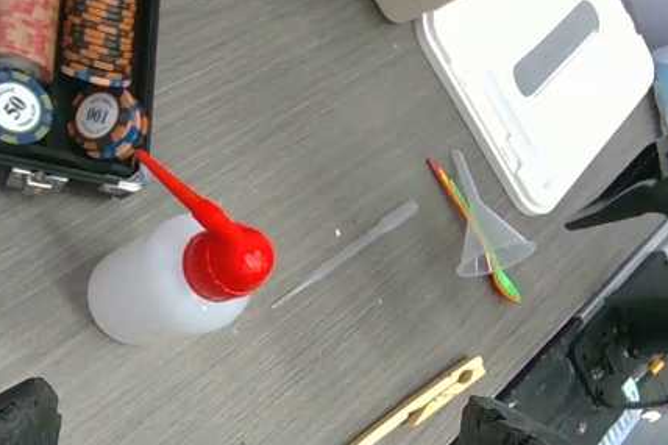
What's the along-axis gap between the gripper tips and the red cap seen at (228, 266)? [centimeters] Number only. 11.8
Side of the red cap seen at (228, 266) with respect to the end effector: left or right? left
